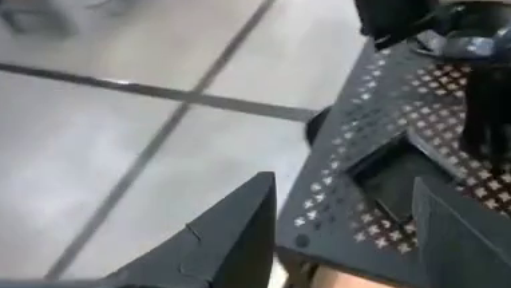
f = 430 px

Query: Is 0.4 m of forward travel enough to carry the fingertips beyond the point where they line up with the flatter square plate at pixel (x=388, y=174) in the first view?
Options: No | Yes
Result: Yes
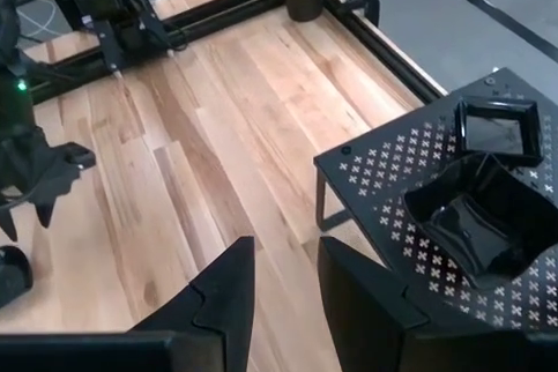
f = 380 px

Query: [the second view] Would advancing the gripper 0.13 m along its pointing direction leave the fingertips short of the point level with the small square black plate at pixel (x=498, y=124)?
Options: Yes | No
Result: Yes
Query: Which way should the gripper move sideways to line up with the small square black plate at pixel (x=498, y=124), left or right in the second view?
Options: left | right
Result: right
